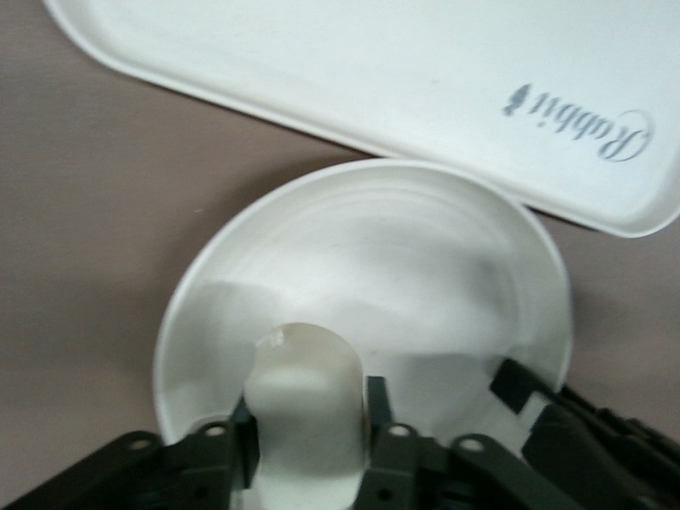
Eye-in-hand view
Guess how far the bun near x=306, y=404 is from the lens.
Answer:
Approx. 124 millimeters
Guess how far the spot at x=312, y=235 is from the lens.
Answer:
Approx. 177 millimeters
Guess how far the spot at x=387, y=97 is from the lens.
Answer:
Approx. 177 millimeters
